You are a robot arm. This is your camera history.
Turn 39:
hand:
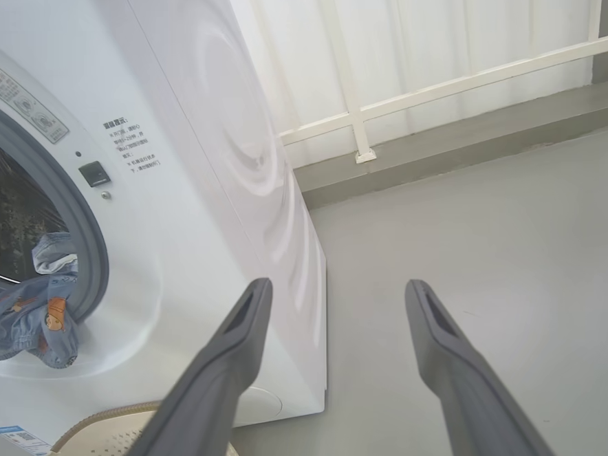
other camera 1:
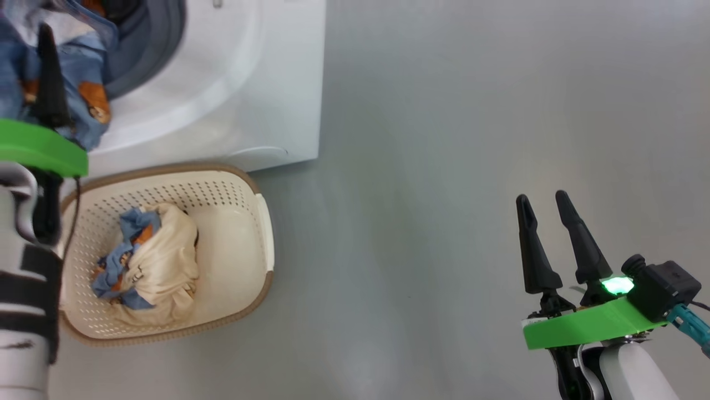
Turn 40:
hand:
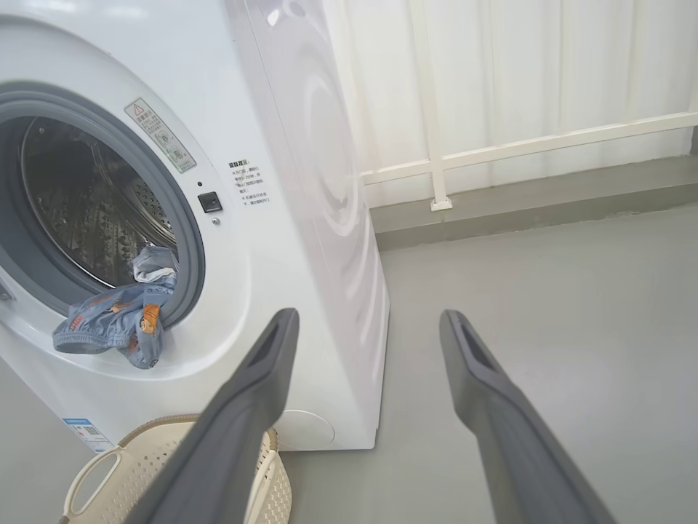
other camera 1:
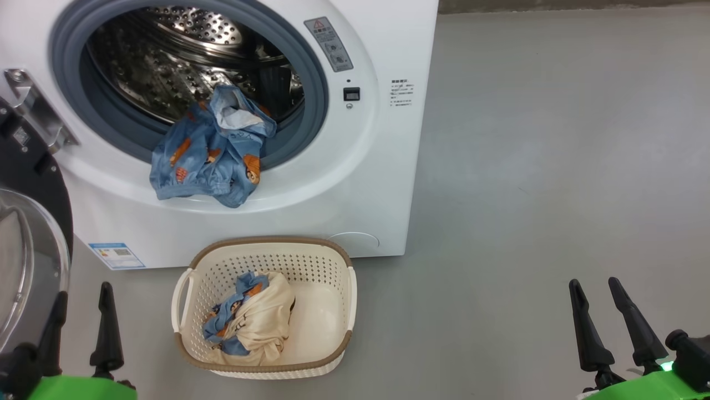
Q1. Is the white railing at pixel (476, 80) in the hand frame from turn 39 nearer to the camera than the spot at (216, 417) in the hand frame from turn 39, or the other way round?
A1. the spot at (216, 417) in the hand frame from turn 39

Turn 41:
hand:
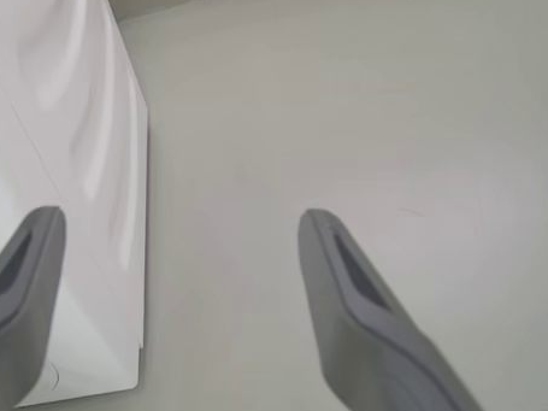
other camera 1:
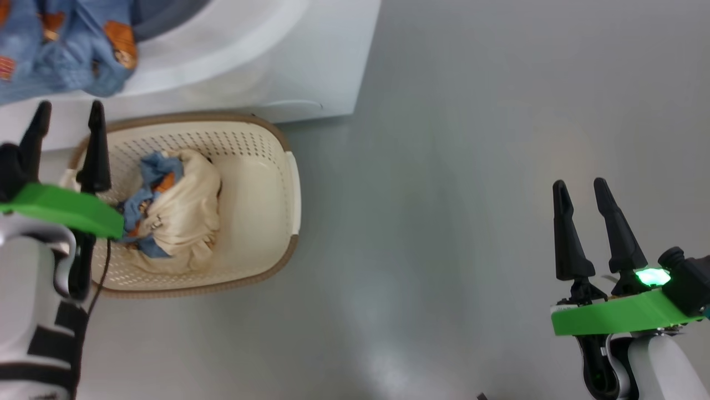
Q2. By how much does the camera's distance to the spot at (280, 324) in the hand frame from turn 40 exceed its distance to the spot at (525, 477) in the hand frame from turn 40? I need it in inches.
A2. roughly 1.5 inches

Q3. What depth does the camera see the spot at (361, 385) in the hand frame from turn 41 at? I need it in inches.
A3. roughly 3.4 inches

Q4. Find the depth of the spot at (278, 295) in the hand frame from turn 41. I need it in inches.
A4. roughly 23.7 inches

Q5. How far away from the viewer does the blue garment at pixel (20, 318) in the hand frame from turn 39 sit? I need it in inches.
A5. roughly 17.5 inches

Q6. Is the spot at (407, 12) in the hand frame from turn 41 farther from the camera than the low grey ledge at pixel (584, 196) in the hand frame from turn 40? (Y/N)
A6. N

